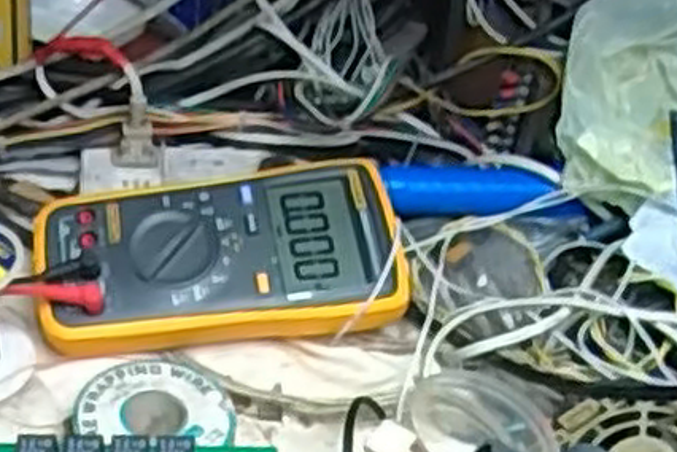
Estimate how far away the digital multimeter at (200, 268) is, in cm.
55.0
